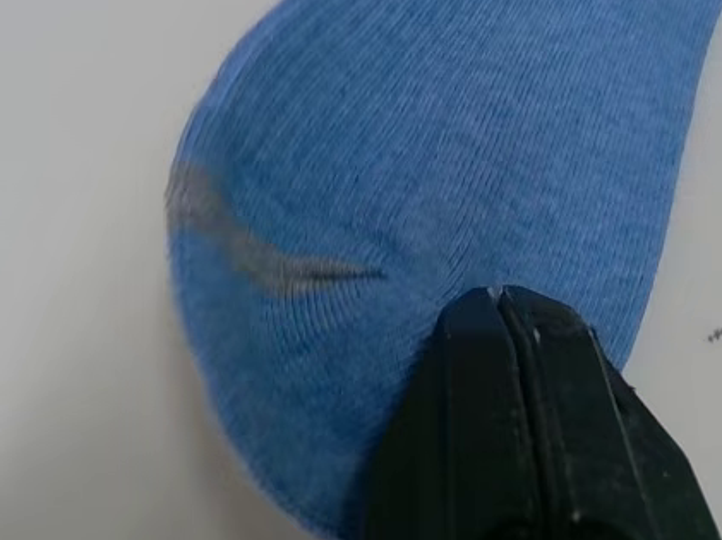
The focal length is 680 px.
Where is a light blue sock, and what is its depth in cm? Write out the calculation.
Pixel: (455, 115)
Endpoints: (215, 82), (660, 243)
Size in the image = sqrt((660 - 215)^2 + (243 - 82)^2) = 473 px
Real size: about 7.6 cm
Depth = focal length * real size / size in the image = 680 * 7.6 / 473 = 10.9 cm
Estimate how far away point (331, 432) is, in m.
0.08
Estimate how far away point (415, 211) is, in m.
0.10
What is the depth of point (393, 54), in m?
0.11
